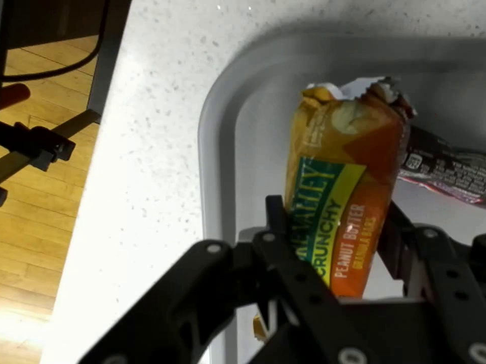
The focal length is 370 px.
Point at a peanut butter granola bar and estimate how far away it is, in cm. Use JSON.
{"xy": [346, 192], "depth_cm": 13.9}
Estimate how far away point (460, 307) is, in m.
0.08
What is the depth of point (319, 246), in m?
0.15
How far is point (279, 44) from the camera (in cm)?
18.4
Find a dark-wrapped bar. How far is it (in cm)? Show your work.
Location: (467, 177)
Edge pixels: (459, 200), (476, 150)
Apparent size = √((476 − 459)² + (200 − 150)²) = 53 px
Physical size ≈ 2.9 cm
Depth = focal length × physical size / apparent size = 370 × 2.9 / 53 = 20.2 cm
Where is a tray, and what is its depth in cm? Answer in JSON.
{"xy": [218, 152], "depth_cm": 20.6}
